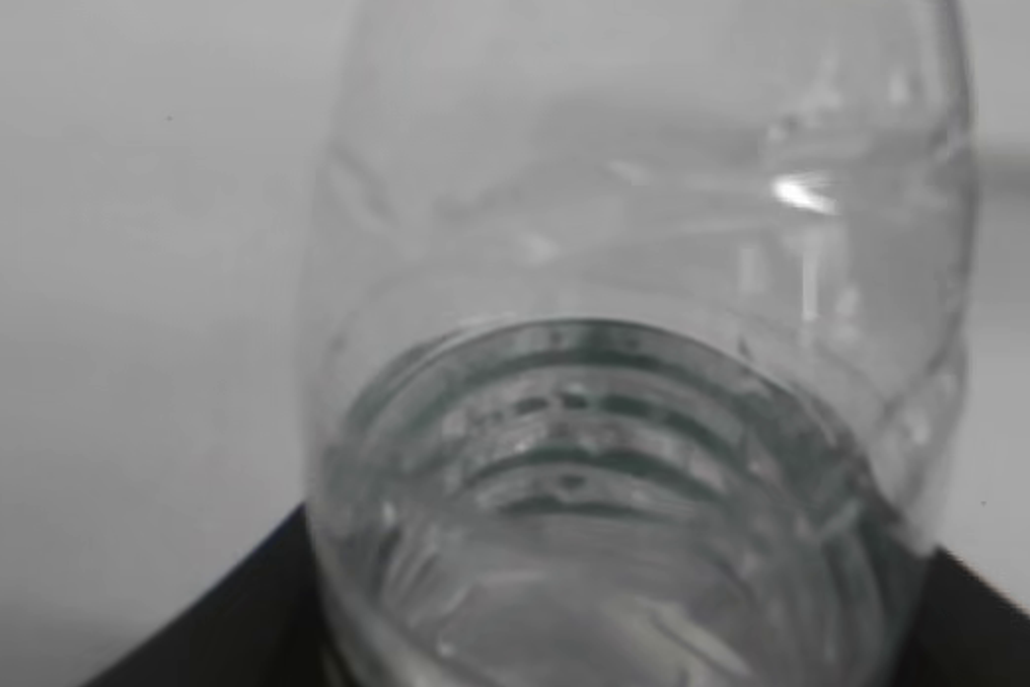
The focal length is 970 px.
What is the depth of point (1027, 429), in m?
0.245
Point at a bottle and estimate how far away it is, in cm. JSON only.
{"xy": [640, 251], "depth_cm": 30.8}
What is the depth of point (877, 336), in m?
0.282
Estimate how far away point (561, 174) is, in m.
0.342
